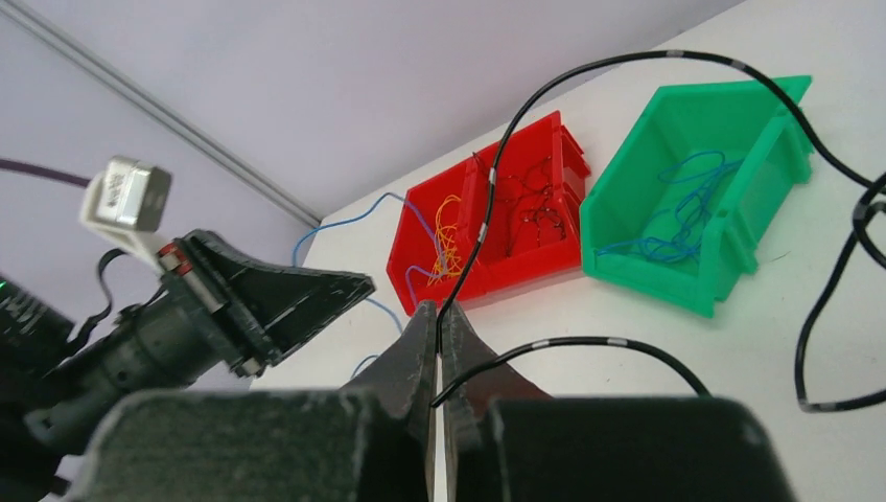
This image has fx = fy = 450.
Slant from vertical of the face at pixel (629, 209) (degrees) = 2
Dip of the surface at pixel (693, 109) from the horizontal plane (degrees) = 88
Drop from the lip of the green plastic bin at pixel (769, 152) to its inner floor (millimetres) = 76
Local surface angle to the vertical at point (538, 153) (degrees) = 11
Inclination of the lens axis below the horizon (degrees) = 33
